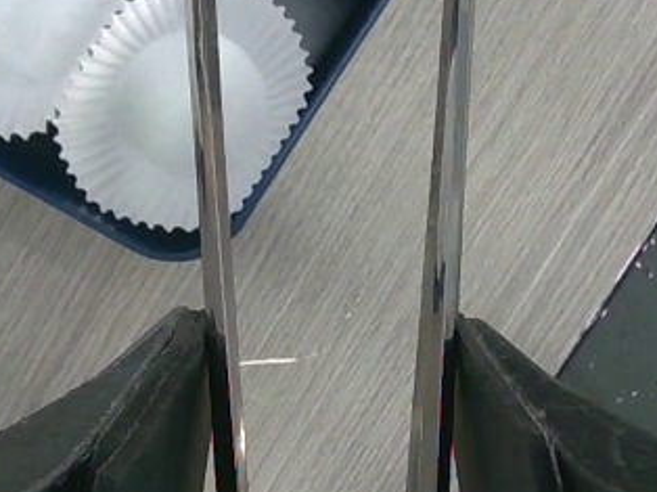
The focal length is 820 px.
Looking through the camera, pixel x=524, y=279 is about 0.304 m away.
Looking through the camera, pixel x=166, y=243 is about 0.235 m away.
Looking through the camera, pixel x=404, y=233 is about 0.293 m away.
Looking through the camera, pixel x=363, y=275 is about 0.294 m away.
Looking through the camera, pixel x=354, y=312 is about 0.296 m away.
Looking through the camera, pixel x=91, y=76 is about 0.244 m away.
